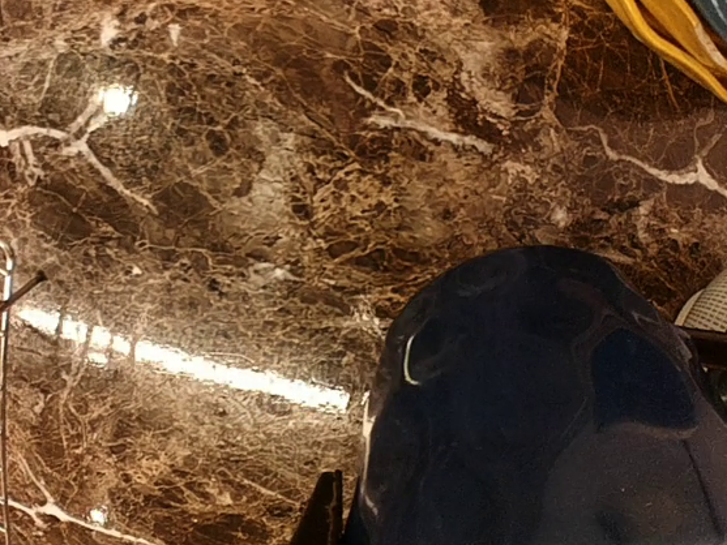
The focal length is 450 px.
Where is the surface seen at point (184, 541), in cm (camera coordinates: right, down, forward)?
(-9.9, 15.1, 20.5)

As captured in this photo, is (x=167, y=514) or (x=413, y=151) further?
(x=167, y=514)

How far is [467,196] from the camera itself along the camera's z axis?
163 millimetres

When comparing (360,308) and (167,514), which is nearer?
(360,308)

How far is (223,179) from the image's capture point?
0.159 metres

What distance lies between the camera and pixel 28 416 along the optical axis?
18.4 centimetres

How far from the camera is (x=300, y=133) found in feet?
0.511

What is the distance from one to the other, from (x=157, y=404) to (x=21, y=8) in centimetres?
19.4

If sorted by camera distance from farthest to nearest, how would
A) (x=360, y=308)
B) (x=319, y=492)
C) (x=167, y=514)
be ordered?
1. (x=167, y=514)
2. (x=360, y=308)
3. (x=319, y=492)

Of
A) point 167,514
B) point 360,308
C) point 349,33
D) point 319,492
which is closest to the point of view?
point 319,492

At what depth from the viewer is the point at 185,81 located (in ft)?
0.488

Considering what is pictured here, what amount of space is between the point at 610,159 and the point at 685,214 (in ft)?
0.166

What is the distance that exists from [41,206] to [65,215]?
0.048ft

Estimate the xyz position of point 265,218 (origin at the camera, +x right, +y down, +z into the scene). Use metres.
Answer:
(-0.036, -0.020, 0.163)

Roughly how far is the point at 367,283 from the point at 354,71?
0.080m

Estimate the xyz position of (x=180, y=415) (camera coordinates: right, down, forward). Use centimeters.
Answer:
(-8.2, 6.5, 18.4)

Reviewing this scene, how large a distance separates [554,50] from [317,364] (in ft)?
0.517

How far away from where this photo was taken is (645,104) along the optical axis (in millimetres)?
155

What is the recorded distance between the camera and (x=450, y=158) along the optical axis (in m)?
0.159

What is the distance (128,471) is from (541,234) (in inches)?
8.85

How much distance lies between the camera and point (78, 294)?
168 mm

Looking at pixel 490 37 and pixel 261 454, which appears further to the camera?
pixel 261 454

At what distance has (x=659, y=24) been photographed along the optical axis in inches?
4.80
